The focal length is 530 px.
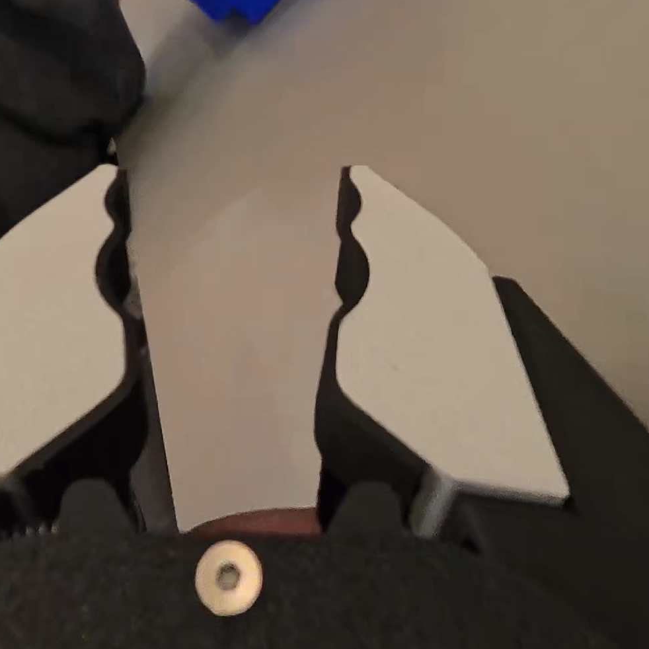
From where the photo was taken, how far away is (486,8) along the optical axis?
0.229 m

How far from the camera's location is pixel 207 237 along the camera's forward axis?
0.968 feet

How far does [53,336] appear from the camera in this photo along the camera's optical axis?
0.076 meters

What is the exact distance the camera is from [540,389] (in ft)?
0.267

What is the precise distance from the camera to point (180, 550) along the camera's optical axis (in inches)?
2.18

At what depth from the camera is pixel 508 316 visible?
9.1 cm

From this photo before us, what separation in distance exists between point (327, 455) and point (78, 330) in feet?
0.134

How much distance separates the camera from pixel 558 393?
0.267 ft

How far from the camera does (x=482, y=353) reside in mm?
85

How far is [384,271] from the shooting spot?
95 mm

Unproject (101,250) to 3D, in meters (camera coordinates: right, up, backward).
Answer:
(-0.040, 0.013, -0.090)

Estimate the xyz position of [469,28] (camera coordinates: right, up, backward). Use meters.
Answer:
(0.065, 0.134, -0.230)

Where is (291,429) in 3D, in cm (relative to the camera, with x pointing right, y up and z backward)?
(-1.5, -3.7, -21.6)
